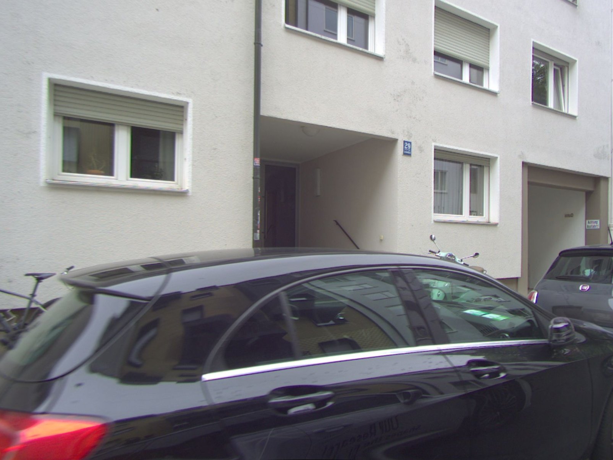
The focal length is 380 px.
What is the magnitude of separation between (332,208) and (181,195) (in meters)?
4.32

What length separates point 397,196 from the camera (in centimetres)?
696

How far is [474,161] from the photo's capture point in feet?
27.2

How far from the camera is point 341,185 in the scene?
27.9ft

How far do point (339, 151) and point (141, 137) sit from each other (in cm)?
418

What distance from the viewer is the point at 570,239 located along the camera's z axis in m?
11.2

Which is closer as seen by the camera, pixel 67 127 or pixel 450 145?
pixel 67 127

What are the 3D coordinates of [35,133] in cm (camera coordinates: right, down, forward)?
(-311, -106, 441)

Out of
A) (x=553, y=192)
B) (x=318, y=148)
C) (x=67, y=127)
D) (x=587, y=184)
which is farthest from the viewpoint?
(x=553, y=192)

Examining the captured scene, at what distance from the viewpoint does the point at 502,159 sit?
8.42m

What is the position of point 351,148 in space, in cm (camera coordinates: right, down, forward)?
(100, -171, 827)

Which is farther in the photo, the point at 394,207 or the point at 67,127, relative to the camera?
the point at 394,207

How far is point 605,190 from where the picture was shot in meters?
10.7

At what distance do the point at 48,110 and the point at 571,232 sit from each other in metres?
12.9

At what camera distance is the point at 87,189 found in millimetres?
4675

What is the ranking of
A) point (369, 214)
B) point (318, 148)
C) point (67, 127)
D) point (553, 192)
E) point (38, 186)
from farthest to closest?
point (553, 192)
point (318, 148)
point (369, 214)
point (67, 127)
point (38, 186)

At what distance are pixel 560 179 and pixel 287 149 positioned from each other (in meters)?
7.34

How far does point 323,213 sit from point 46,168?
5817 millimetres

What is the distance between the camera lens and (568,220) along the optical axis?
1122 cm

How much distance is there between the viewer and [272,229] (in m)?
12.2

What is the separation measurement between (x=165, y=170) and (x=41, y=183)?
150cm

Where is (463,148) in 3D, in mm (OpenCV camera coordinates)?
(3312, -1636, 7871)

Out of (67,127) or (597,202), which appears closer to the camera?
(67,127)
